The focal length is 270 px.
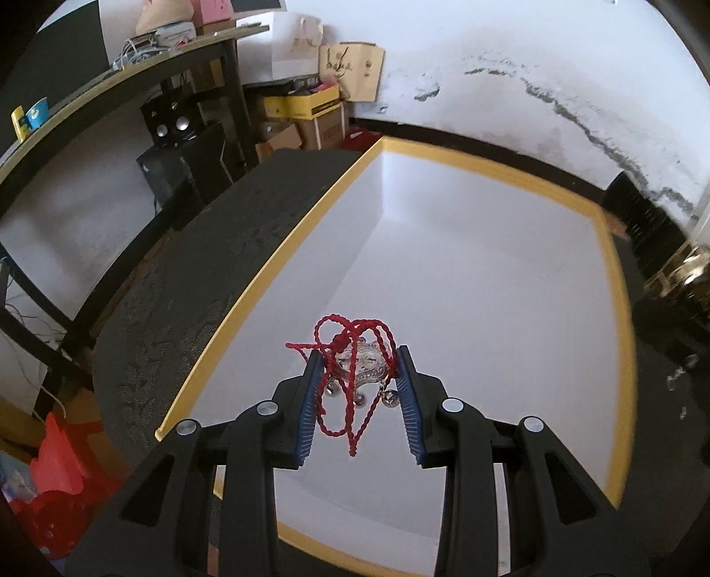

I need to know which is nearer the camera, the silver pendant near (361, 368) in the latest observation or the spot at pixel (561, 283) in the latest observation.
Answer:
The silver pendant near (361, 368) in the latest observation.
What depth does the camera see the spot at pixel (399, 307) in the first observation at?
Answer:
Around 25.9 cm.
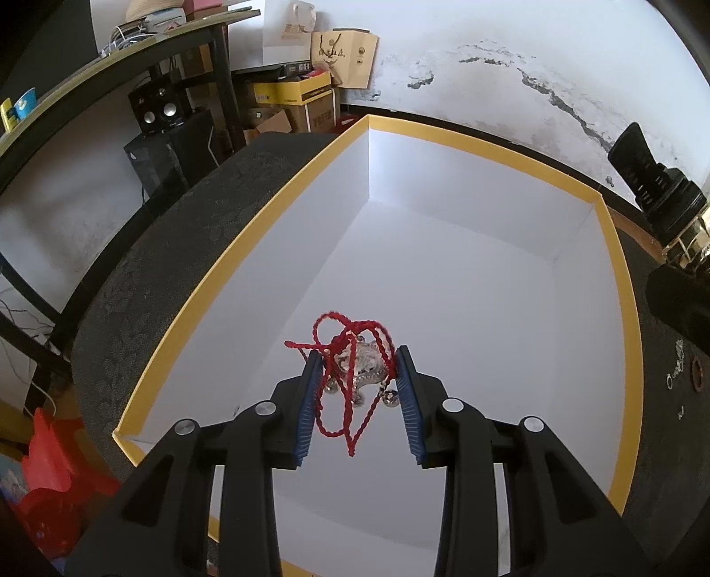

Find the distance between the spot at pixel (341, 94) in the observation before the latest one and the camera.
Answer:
Around 111.8 cm.
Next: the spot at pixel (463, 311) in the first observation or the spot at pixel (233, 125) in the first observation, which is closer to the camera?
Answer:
The spot at pixel (463, 311) in the first observation.
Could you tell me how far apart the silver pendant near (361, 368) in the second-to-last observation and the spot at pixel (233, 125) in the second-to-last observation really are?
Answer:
Around 104.5 cm.
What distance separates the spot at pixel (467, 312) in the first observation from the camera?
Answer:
Around 25.1 cm.
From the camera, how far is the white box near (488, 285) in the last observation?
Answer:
Around 24.4 cm.
